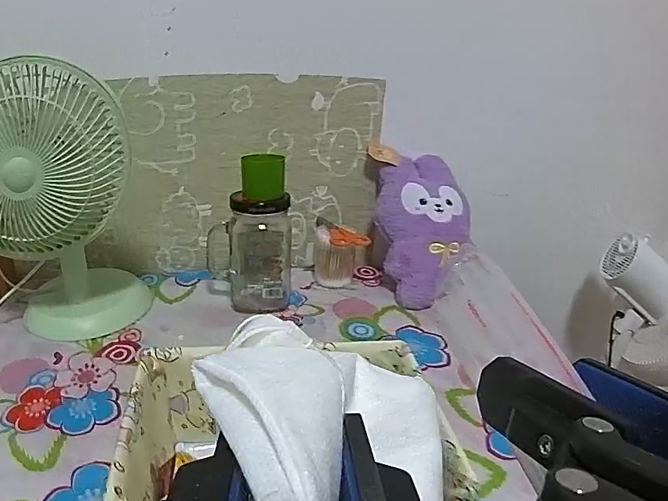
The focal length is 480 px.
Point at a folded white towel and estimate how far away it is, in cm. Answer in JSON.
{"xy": [284, 426], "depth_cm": 9.5}
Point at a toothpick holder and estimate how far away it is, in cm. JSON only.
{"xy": [337, 261], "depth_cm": 64.7}
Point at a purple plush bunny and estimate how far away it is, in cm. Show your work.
Pixel: (422, 230)
Edge pixels: (375, 233), (470, 231)
Apparent span = √((470 - 375)² + (233 - 231)²) = 95 px
Real span ≈ 13.1 cm
Distance = focal length × real span / apparent span = 480 × 13.1 / 95 = 66.2 cm
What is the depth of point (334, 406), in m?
0.11
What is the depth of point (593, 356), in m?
0.92
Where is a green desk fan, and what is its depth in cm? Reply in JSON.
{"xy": [34, 198], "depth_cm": 41.1}
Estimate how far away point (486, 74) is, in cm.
63.4
